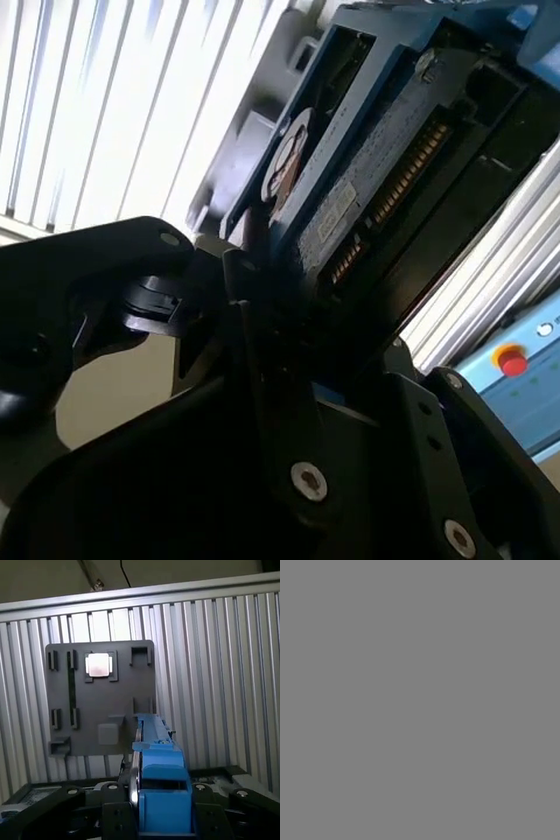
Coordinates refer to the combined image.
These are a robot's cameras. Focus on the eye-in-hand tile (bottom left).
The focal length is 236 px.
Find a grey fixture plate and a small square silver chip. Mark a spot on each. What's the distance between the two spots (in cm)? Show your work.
Grey fixture plate: at (100, 703), depth ~ 44.7 cm
Small square silver chip: at (98, 664), depth ~ 43.1 cm
Gap across the image ~ 7.2 cm
Depth gap = 44.7 - 43.1 = 1.6 cm
Distance = sqrt(gap across the image**2 + depth gap**2) = sqrt(7.2**2 + 1.6**2) = 7.4 cm
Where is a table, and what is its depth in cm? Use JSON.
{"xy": [229, 672], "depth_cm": 45.1}
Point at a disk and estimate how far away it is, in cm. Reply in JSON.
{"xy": [160, 769], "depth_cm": 10.2}
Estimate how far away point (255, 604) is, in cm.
44.7
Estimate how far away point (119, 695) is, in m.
0.446
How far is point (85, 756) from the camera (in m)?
0.460
